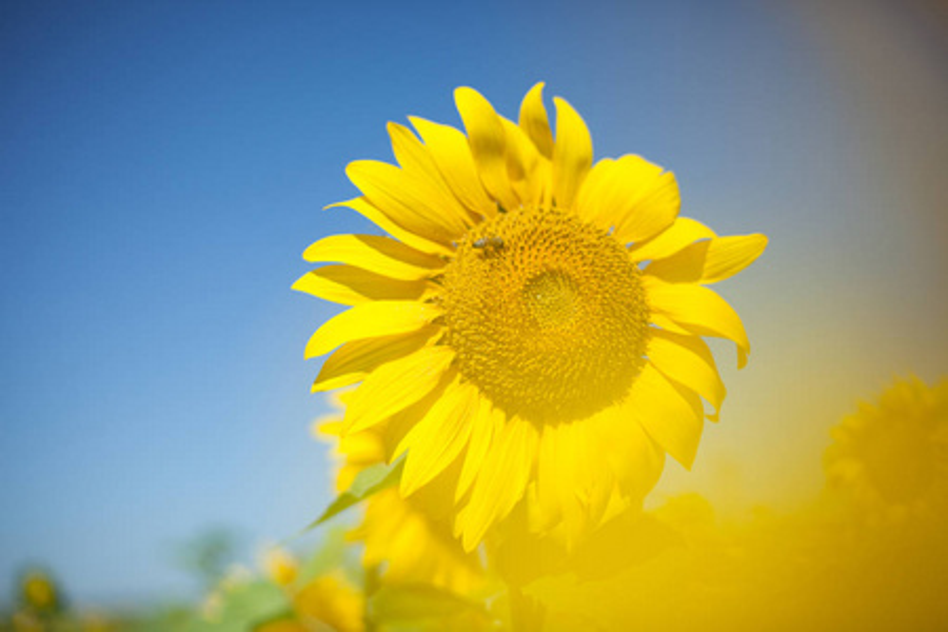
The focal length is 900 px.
### The yellow petal @ (376, 255), length end to end?
60 millimetres

### checking depth order, the flower disc @ (546, 314) or the green leaf @ (363, 489) nearer the camera?
The green leaf

### need width of the yellow petal @ (376, 255)
15 millimetres

### How broad is the flower disc @ (546, 314)?
91 millimetres

### Determine the physical width of the sunflower @ (523, 317).
194 millimetres

